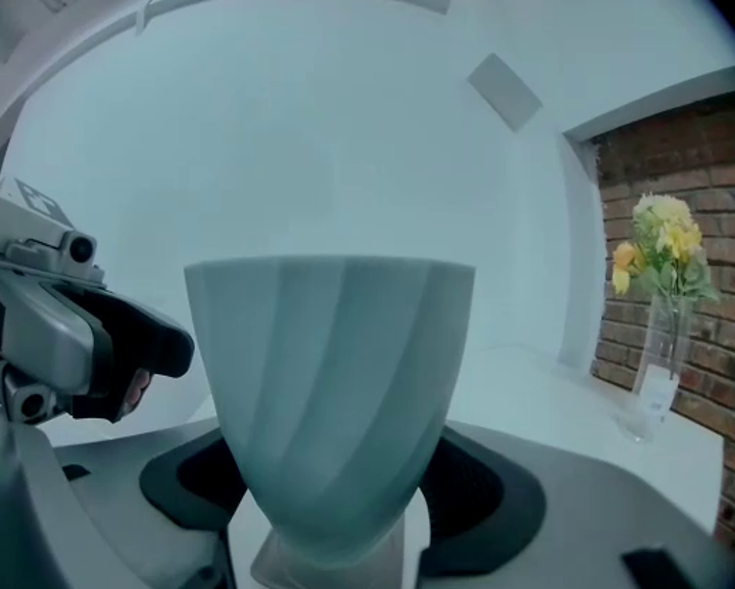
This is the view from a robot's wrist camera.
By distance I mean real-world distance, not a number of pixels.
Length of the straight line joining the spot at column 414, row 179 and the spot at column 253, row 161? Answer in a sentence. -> They're about 38.2 cm apart.
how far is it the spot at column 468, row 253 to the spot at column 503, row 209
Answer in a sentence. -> The distance is about 19.5 cm.
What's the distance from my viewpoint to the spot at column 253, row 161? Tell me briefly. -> Looks like 40.7 cm.
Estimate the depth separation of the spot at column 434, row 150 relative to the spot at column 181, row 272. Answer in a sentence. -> The spot at column 434, row 150 sits 12.3 cm further back.
